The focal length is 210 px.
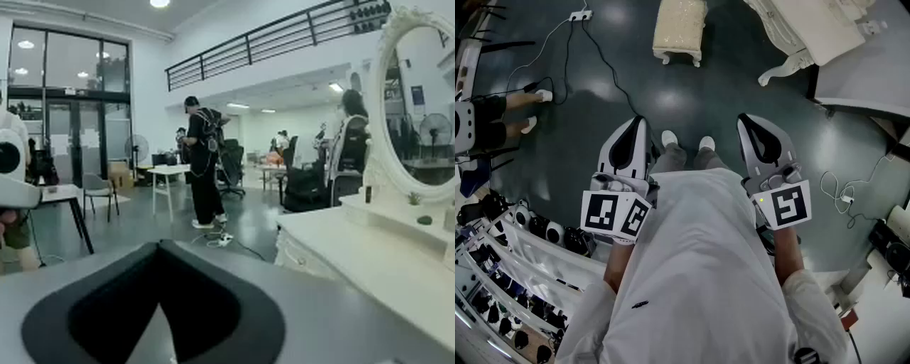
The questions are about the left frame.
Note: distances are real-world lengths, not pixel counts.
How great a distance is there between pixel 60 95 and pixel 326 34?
5993 millimetres

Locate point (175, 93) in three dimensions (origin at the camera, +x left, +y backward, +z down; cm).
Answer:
(145.6, -587.6, -256.3)

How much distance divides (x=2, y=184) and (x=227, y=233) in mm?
2649

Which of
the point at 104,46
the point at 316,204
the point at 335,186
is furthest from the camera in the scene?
the point at 104,46

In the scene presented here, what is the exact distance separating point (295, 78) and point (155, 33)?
13.826 feet

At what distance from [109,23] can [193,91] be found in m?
3.117

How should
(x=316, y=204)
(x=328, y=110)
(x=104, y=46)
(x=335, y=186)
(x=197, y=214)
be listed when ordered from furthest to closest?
(x=328, y=110) → (x=104, y=46) → (x=197, y=214) → (x=316, y=204) → (x=335, y=186)

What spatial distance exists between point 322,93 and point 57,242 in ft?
20.926

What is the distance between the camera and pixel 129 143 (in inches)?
213.74

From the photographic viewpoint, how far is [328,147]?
182.3cm

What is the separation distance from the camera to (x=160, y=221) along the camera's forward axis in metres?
2.958

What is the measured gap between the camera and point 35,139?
352.5 centimetres

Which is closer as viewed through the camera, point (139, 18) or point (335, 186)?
point (335, 186)

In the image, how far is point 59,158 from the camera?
4.074m

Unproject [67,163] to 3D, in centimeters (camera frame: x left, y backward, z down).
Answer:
(377.7, -425.9, -29.9)

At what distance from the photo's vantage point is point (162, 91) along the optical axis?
590.2cm

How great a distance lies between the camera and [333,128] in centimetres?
177.7

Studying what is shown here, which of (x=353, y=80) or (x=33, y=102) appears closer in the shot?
(x=353, y=80)

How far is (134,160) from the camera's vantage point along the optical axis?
536.3cm

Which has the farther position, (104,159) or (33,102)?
(104,159)

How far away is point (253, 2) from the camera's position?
4096 mm

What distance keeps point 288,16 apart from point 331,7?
2.810ft

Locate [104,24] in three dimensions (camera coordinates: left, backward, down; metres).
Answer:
(3.101, -4.143, -4.195)
